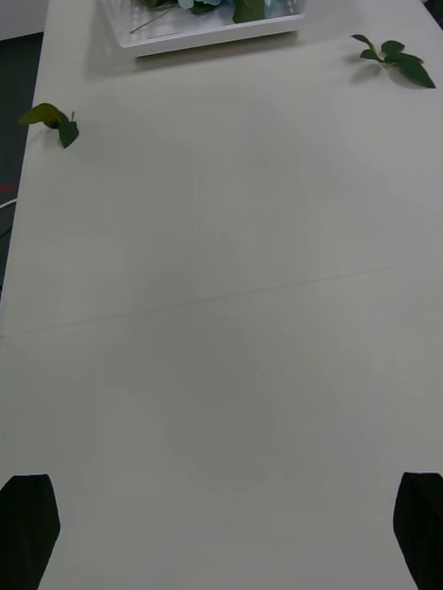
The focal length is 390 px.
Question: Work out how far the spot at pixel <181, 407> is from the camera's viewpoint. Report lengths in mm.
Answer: Maybe 406 mm.

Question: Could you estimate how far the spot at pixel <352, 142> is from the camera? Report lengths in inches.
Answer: I'd estimate 21.8 in.

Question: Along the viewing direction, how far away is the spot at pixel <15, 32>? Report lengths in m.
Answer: 2.194 m, roughly.

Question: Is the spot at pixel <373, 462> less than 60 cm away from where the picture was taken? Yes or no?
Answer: yes

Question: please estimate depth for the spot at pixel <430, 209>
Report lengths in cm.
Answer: Its depth is about 48.5 cm.

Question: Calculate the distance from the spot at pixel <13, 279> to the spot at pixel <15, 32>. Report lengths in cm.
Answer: 243.4 cm

